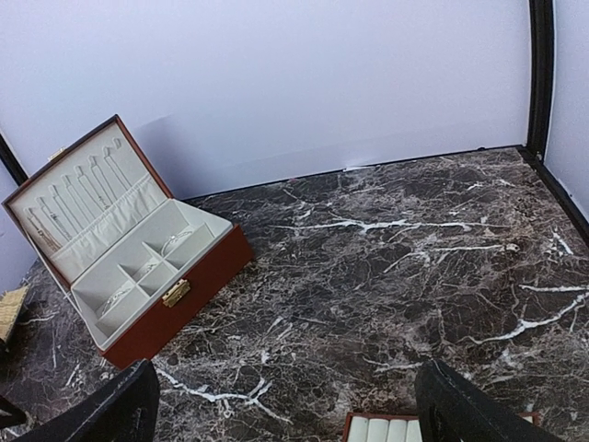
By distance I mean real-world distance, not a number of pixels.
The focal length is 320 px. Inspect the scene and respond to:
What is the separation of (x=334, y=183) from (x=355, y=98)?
0.471 ft

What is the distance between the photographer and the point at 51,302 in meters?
0.490

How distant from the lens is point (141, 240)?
1.533 ft

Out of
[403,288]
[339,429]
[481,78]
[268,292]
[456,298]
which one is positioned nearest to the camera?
[339,429]

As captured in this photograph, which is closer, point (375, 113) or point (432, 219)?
point (432, 219)

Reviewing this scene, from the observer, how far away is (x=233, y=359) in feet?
1.020

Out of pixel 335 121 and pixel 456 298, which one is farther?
pixel 335 121

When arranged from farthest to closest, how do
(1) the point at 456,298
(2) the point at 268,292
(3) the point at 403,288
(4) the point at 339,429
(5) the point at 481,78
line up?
(5) the point at 481,78
(2) the point at 268,292
(3) the point at 403,288
(1) the point at 456,298
(4) the point at 339,429

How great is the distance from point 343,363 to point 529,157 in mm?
457

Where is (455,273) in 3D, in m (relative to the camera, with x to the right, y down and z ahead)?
(0.183, 0.057, 0.306)

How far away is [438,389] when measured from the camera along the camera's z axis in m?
0.079

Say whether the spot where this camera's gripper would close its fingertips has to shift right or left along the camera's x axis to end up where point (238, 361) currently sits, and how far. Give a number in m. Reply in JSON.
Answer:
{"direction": "left", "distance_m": 0.050}

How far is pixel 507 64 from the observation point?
0.380m

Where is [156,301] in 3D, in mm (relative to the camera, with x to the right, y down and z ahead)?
(-146, 90, 329)

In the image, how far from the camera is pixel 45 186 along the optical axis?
0.379 metres

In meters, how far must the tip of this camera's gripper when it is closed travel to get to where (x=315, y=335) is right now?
0.225

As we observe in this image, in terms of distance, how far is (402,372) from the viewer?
0.813ft

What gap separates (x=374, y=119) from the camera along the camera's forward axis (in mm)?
489

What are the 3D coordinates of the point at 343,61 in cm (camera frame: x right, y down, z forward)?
(8.8, -24.4, 43.3)

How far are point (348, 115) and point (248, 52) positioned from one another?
192mm

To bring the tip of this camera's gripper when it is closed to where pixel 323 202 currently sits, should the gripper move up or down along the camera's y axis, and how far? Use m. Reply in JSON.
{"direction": "up", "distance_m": 0.081}

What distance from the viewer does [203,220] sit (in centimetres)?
45.9

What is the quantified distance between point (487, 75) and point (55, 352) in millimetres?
825

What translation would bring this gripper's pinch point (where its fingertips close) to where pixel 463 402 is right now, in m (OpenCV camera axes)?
(0.046, -0.005, -0.029)

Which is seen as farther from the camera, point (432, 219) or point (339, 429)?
point (432, 219)

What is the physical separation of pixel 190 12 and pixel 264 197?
333 mm

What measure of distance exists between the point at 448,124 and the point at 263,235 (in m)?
0.359
